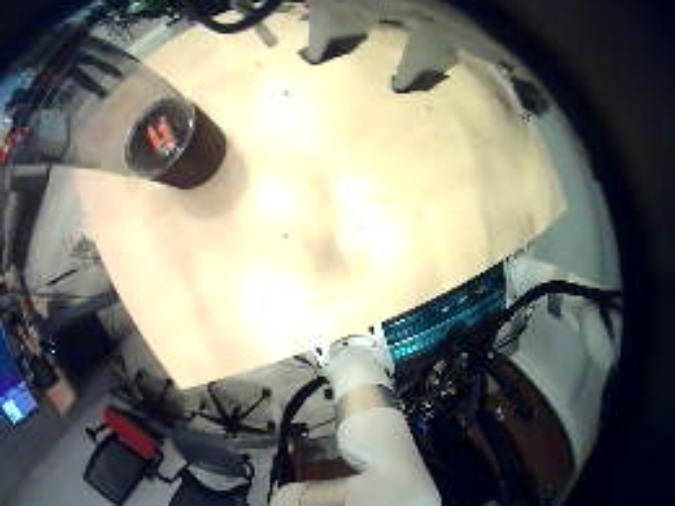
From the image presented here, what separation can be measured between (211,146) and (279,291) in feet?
0.765

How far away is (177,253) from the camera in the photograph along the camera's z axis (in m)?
0.254

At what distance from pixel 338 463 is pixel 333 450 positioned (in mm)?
168

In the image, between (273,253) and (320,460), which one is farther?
(320,460)

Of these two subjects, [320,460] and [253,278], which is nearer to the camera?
[253,278]

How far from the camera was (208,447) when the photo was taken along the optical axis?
497 mm

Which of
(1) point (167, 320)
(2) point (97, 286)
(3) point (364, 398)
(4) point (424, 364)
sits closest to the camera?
(3) point (364, 398)

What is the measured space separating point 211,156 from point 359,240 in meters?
0.239

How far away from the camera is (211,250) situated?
264 millimetres

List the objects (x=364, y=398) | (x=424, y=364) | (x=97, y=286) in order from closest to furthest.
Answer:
(x=364, y=398), (x=424, y=364), (x=97, y=286)

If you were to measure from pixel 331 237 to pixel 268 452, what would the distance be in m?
1.736

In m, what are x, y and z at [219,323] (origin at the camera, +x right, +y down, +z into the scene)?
(-0.198, 0.115, 0.273)

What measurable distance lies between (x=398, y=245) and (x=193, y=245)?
32.1 cm

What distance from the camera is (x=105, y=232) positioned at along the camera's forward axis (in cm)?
21.9

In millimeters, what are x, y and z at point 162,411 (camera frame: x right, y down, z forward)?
(-1537, 1410, 870)

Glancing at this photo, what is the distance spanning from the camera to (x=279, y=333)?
0.954 ft

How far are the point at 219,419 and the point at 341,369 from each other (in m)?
1.419

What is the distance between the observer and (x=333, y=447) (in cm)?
117.7

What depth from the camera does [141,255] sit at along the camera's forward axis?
24.0 centimetres

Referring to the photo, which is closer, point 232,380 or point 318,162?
point 318,162

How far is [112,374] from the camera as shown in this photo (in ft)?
2.548

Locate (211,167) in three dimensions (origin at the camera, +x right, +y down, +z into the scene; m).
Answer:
(-0.167, -0.136, 0.239)

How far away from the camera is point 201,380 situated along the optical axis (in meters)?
0.272
